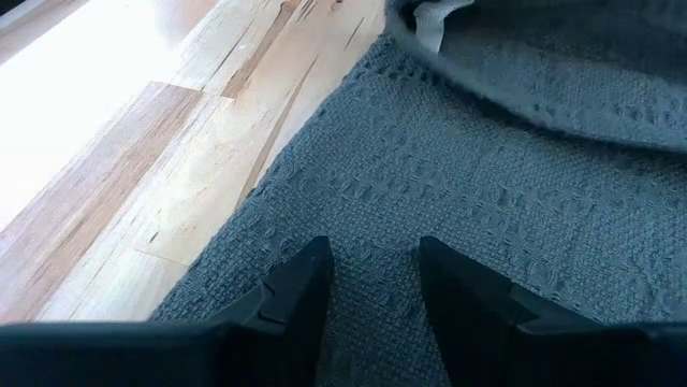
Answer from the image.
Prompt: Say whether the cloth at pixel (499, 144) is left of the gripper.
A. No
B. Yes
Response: A.

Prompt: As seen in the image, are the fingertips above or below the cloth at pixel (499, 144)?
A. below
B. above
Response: A.

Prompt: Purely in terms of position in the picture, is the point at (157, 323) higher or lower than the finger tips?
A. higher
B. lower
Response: B.

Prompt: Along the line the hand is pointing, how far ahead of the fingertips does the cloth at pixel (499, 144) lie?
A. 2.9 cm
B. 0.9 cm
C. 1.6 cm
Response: A.

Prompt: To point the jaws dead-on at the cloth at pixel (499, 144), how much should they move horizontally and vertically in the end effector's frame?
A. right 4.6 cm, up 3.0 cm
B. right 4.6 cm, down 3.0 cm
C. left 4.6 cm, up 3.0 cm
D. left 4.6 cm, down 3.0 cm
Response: A.

